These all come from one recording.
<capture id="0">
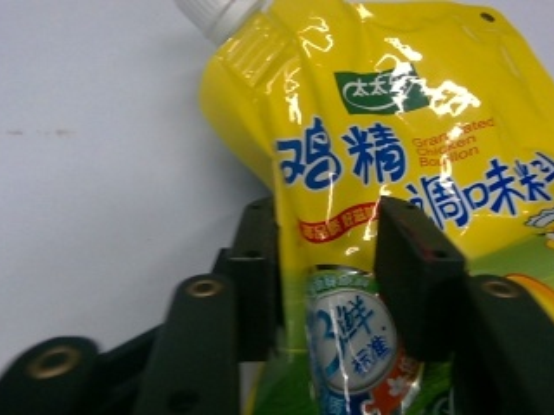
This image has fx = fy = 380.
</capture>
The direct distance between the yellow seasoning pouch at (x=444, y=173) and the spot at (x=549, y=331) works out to 2 in.
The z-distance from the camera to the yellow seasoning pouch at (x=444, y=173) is 4 in.
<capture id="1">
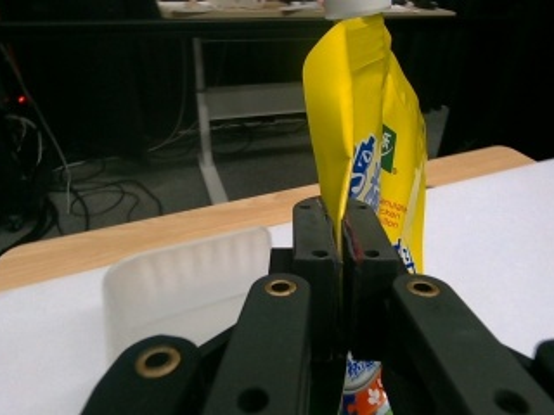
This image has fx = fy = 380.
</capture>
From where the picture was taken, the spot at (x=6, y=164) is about 52 in away.
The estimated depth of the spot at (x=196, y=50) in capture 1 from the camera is 56 in.
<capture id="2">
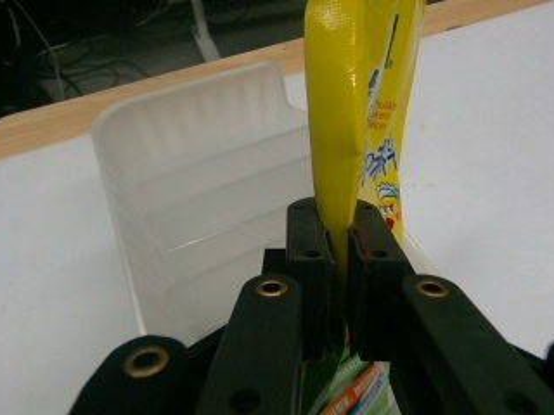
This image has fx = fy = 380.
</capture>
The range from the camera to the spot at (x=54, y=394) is 9 in.
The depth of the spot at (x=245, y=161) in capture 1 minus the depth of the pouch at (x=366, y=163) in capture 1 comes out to 66 in.
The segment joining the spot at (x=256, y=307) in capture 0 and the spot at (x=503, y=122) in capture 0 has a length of 3 in.
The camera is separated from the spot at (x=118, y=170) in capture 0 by 5 in.
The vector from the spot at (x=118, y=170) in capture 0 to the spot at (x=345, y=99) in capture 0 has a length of 3 in.
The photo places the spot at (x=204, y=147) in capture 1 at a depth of 64 in.
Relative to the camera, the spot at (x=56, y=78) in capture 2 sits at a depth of 58 in.
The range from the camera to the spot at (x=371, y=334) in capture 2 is 3 in.
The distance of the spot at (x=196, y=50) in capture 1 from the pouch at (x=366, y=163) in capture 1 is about 57 in.
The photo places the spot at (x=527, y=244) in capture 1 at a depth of 17 in.
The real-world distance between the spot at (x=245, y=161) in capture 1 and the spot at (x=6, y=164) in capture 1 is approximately 36 in.
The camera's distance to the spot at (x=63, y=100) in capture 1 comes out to 61 in.
